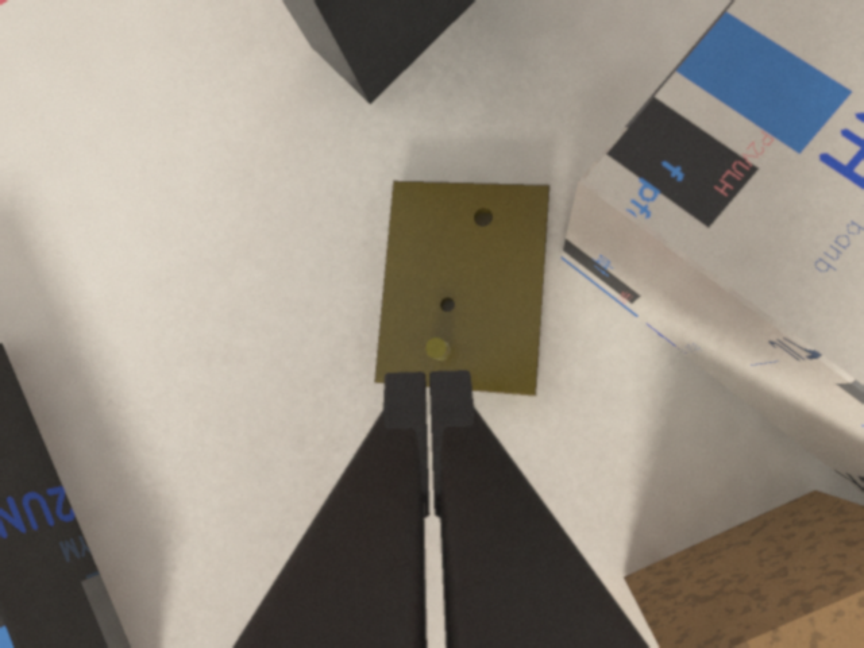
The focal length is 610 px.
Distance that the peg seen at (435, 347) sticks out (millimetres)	11 millimetres
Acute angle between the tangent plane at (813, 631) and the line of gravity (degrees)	90°
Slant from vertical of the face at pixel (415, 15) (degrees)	0°
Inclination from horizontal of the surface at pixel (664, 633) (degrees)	90°
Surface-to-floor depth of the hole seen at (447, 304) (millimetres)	6 millimetres
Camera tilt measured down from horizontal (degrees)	79°
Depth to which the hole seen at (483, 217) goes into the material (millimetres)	5 millimetres
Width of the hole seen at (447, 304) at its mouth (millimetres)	5 millimetres
